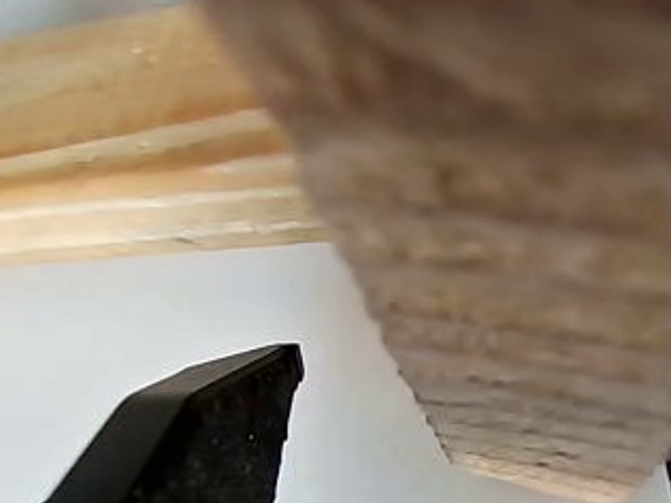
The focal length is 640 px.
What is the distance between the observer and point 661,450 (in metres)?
0.075

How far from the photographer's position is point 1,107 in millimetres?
156

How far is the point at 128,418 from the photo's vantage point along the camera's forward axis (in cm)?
7.0

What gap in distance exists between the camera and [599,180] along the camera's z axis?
0.137 ft

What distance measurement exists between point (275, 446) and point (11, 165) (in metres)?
0.089

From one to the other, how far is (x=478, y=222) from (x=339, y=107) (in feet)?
0.042

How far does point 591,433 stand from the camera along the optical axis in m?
0.077

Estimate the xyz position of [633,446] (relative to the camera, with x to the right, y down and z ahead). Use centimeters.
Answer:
(3.8, 2.5, 7.6)

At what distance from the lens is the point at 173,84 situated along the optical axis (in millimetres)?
140

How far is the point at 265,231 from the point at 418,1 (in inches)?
3.99

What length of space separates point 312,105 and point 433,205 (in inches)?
0.42

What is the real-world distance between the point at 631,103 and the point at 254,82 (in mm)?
24

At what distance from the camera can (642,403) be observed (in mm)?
66

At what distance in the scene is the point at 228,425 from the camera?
0.253 feet

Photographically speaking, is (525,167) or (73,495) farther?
(73,495)

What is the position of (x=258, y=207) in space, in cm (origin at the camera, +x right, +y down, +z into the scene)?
(-1.4, -0.8, 13.0)

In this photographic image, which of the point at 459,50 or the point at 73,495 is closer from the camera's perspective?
the point at 459,50

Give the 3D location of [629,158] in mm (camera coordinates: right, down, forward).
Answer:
(19, -6, 40)

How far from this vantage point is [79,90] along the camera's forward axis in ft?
0.490
